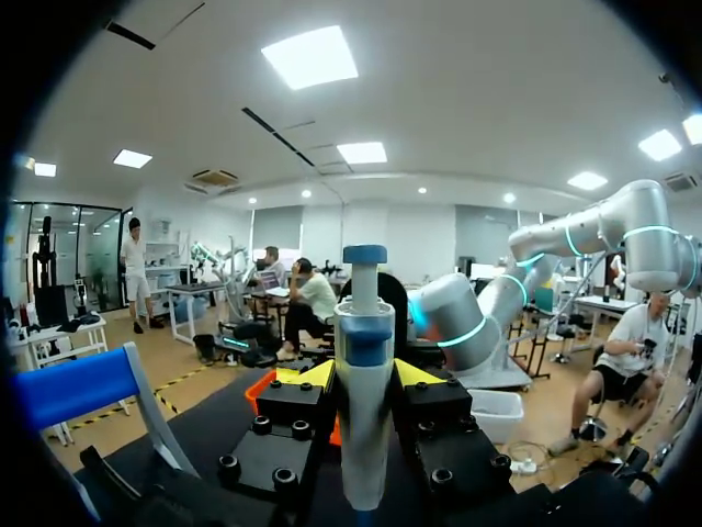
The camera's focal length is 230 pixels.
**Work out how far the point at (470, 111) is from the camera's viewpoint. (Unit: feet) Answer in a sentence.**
The point at (470, 111) sits about 5.5 feet away.

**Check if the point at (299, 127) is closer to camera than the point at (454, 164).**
Yep.

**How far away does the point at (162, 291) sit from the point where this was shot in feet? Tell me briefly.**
9.4 feet from the camera.

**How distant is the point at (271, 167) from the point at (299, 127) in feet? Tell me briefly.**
About 4.4 feet.

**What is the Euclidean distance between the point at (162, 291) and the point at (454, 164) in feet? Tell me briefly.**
Close to 16.8 feet.

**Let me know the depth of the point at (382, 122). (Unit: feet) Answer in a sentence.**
The camera is 6.9 feet from the point at (382, 122).

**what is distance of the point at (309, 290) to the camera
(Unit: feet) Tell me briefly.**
7.8 feet, roughly.

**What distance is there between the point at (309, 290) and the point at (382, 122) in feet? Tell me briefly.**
approx 6.5 feet

